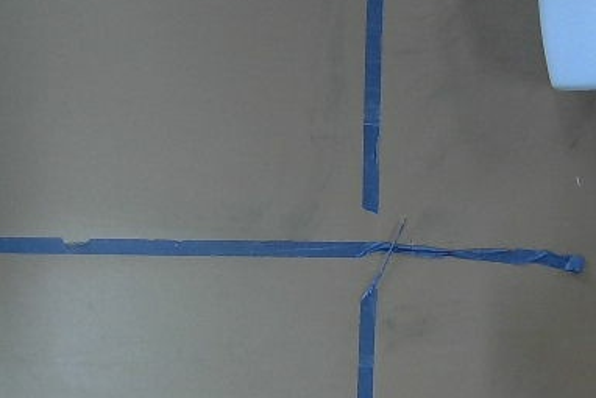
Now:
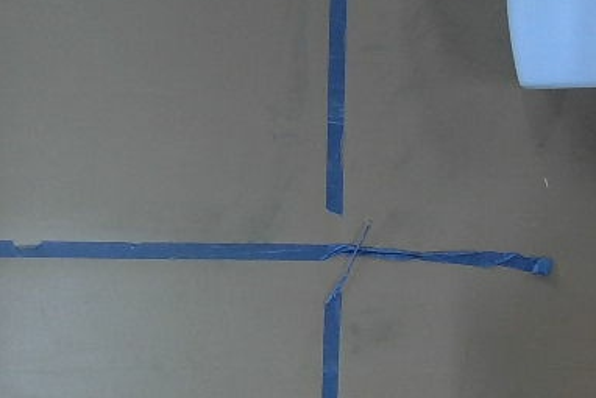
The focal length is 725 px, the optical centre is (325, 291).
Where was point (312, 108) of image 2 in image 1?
[349, 110]
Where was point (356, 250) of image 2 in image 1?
[391, 248]
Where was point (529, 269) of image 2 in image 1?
[561, 266]
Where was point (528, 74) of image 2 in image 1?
[560, 76]
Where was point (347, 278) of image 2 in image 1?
[382, 275]
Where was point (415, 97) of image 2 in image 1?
[449, 99]
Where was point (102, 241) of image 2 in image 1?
[147, 238]
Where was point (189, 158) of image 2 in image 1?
[231, 159]
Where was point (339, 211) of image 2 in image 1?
[375, 210]
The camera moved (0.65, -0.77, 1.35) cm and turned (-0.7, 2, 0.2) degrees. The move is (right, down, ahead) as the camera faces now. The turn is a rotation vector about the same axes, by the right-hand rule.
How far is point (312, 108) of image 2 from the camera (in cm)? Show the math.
In image 1: (349, 110)
Lens distortion: small
Corrected for the turn = (349, 110) rotated by (0.7, -2, -0.2) degrees = (323, 101)
Shift in x = 323 - 312 = 11 px
Pixels from centre = 323 - 325 = -2 px
Depth = (focal length * move right - pixels from centre * move ahead) / shift = (725 * 0.65 - (-2) * 1.35) / 11 = (471.25 - (-2.7)) / 11 = 473.95 / 11 = 43.1 cm
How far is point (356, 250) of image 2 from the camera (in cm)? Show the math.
In image 1: (391, 248)
Lens distortion: small
Corrected for the turn = (391, 248) rotated by (0.7, -2, -0.2) degrees = (365, 239)
Shift in y = 239 - 250 = -11 px
Pixels from centre = 239 - 291 = -52 px
Depth = (focal length * move down - pixels from centre * move ahead) / shift = (725 * (-0.77) - (-52) * 1.35) / (-11) = (-558.25 - (-70.2)) / (-11) = -488.05 / (-11) = 44.4 cm
